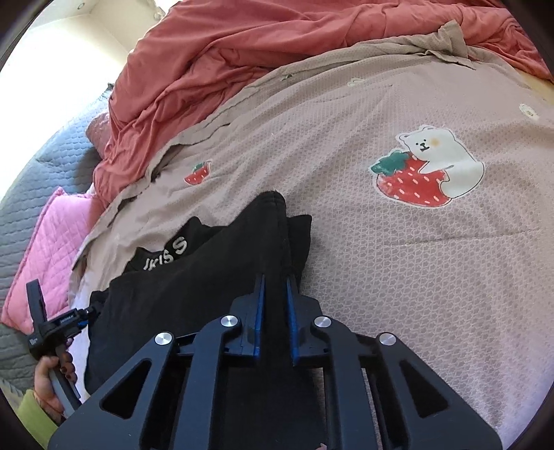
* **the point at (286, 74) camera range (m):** 0.302
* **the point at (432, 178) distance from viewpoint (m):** 0.123
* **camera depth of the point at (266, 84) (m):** 0.323
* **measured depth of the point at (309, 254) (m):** 0.154
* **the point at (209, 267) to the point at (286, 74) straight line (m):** 0.340
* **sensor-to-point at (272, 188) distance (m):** 0.211
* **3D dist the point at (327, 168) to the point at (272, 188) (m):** 0.059
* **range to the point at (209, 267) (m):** 0.164
